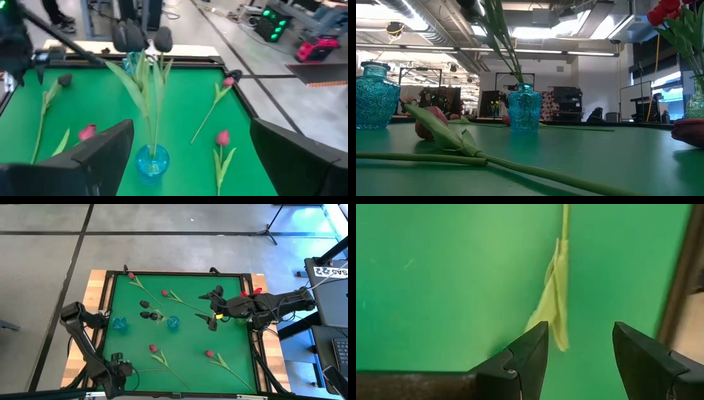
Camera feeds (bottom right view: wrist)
Which way, and how far, should the hand shift sideways to be centered on the leafy stem at (557, 295)? Round it. -> left by 1 cm
How far is the leafy stem at (557, 295) in front of your fingers, counting only the gripper's forward direction? Round it. -> 7 cm
